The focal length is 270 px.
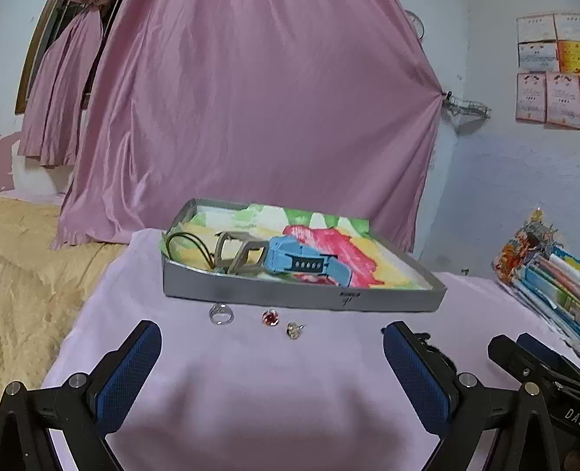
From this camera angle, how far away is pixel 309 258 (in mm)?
282

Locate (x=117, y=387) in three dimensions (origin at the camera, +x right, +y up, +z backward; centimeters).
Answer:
(-5.3, -4.7, -6.0)

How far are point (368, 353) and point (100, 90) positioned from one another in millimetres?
1151

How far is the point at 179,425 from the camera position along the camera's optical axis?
114 mm

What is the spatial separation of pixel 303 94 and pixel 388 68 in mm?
450

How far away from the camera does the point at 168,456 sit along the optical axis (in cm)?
9.4

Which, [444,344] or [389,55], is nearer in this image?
[444,344]

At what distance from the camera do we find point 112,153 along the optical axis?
2.583ft

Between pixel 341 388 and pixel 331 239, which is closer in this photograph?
pixel 341 388

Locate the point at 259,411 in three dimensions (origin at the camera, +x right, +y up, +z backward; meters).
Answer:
(-0.018, -0.110, -0.142)

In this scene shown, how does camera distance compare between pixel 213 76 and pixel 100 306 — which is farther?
pixel 213 76

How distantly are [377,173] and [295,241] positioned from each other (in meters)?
0.971

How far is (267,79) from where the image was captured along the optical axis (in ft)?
3.124

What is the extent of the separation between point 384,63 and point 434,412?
133.2cm

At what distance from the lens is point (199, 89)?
34.87 inches

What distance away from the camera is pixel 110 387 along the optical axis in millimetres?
56

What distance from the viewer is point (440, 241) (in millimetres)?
1376

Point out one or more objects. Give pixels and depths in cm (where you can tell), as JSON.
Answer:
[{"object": "counter", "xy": [233, 400], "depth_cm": 14.5}, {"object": "shallow grey tray", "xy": [299, 294], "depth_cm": 24.9}, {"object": "blue watch", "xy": [302, 261], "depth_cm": 28.3}, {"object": "tan watch strap", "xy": [240, 252]}, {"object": "thin dark bangle", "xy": [189, 248]}, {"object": "silver ring", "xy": [221, 314]}]
